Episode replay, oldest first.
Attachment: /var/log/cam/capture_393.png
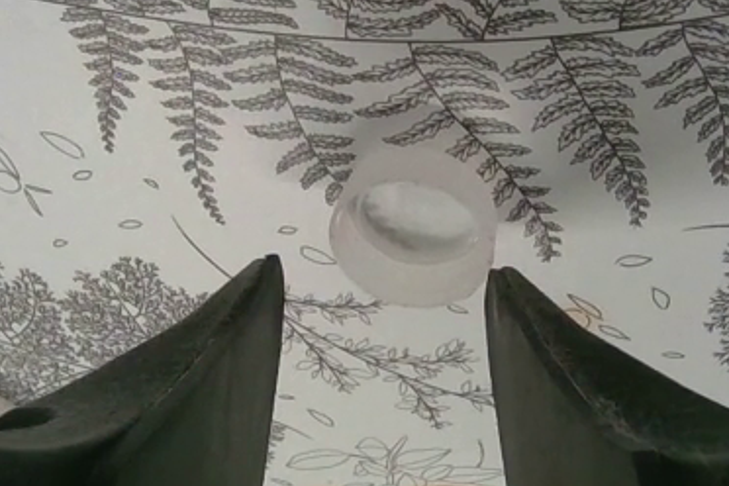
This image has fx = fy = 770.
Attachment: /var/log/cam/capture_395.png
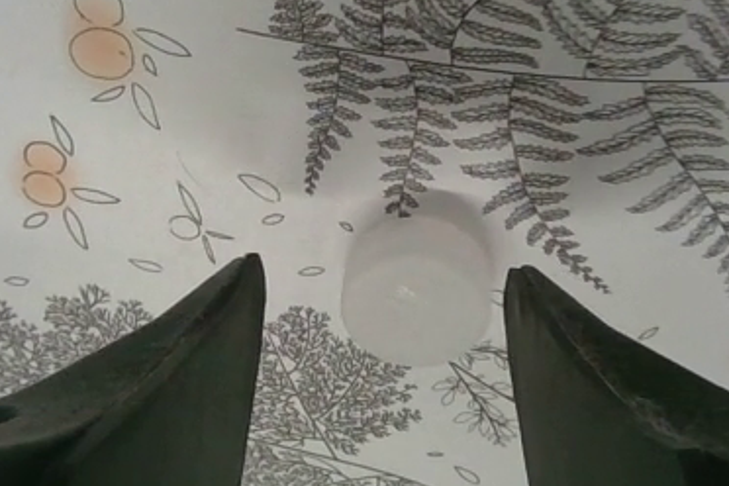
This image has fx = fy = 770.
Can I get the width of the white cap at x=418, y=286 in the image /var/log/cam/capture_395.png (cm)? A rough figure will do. 3
